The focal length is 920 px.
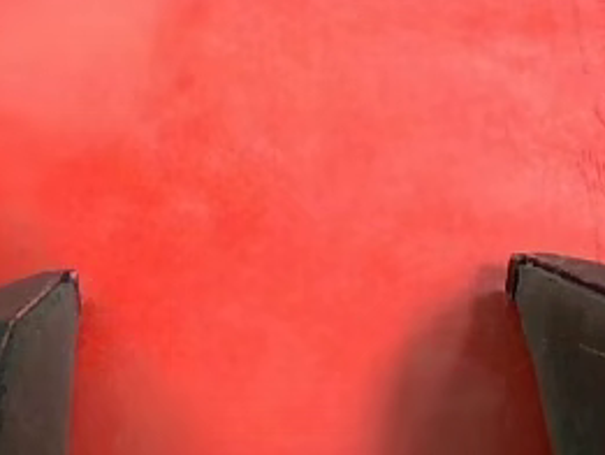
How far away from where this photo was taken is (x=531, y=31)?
0.437ft

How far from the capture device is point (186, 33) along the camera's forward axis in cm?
13.0

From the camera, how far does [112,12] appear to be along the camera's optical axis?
130 mm

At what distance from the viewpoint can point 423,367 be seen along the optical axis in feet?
0.357

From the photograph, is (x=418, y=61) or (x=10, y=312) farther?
(x=418, y=61)

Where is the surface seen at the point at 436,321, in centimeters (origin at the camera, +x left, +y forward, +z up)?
(-1.6, 11.2, -1.1)

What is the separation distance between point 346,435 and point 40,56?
0.220ft

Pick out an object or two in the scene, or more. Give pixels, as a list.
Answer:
- clear window (137, 186)

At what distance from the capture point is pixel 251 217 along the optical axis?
117 mm

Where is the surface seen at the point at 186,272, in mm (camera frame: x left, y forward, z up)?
(15, 113, -6)

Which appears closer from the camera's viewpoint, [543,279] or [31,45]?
[543,279]

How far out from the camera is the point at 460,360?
0.109 m

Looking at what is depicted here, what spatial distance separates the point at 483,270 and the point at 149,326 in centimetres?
4.1

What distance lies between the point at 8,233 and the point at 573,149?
0.245 ft

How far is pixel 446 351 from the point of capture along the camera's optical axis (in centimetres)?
11.0

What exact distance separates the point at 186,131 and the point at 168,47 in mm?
14

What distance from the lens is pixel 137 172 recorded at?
119mm
